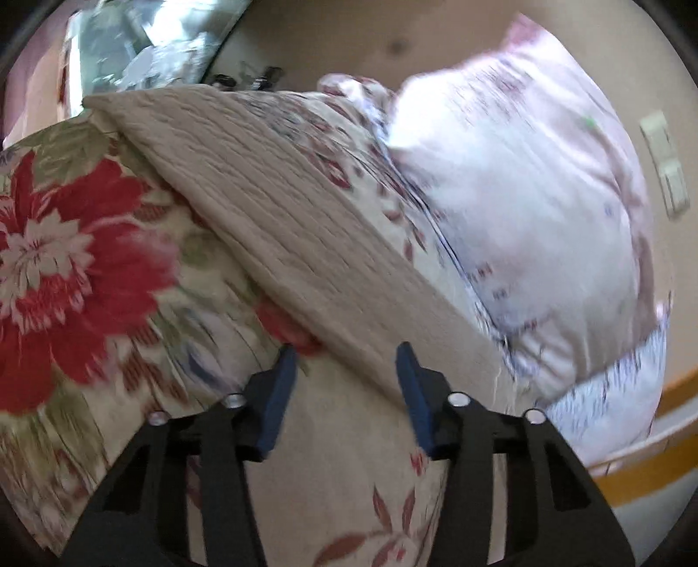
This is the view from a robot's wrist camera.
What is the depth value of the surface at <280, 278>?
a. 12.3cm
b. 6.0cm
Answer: a.
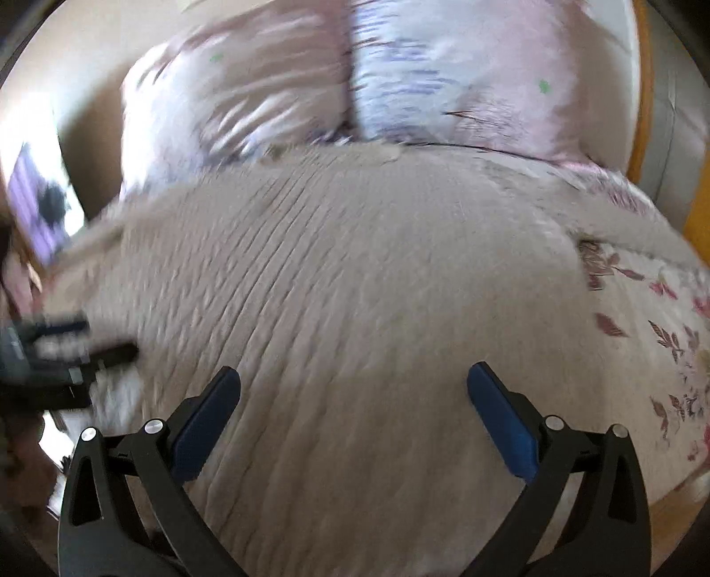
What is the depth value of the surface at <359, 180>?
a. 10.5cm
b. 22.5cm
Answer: b.
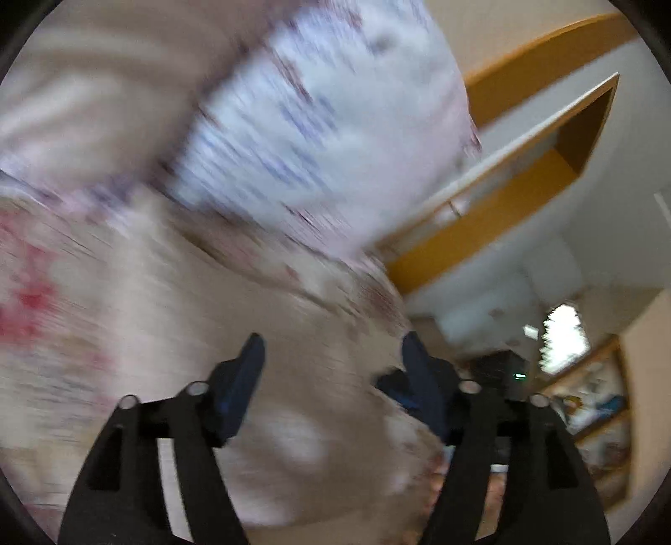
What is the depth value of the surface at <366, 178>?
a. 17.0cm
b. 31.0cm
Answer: b.
